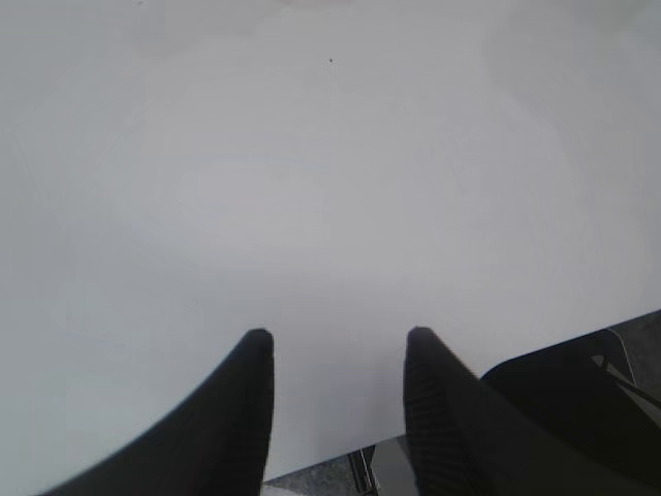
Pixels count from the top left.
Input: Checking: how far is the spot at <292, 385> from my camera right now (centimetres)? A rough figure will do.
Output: 33 centimetres
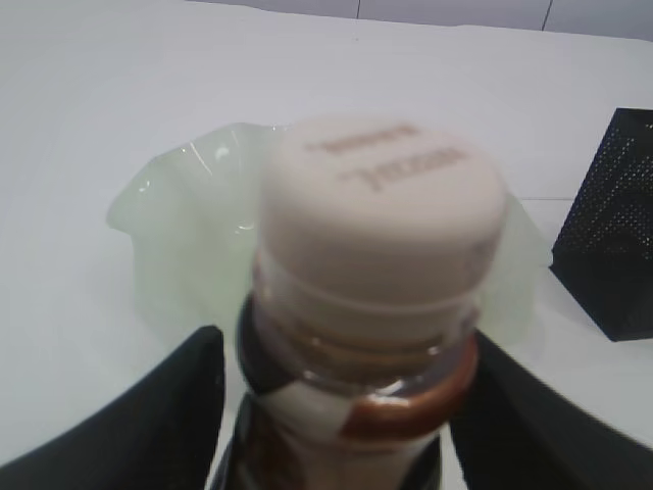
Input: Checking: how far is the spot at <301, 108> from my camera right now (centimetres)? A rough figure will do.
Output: 50 centimetres
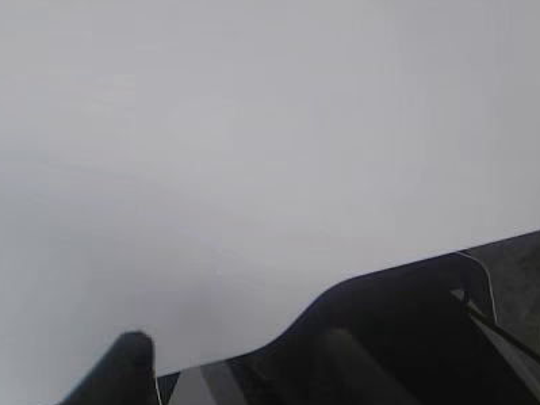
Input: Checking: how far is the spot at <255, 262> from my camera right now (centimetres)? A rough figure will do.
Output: 33 centimetres
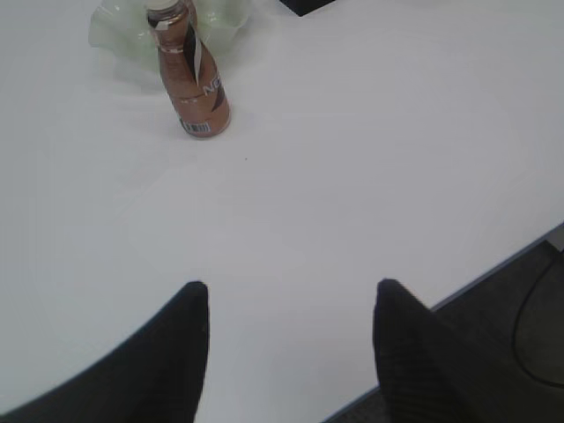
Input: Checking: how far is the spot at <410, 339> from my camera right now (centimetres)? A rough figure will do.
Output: 9 centimetres
